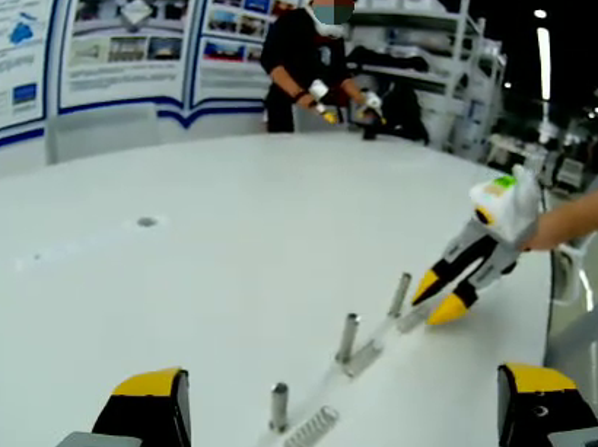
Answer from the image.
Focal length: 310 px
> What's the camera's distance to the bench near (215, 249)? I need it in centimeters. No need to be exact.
44cm
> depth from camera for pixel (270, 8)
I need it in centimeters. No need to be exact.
216cm
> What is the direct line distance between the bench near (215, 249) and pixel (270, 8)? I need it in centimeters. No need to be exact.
253cm
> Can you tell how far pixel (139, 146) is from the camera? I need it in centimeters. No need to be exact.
96cm
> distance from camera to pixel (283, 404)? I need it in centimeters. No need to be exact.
19cm
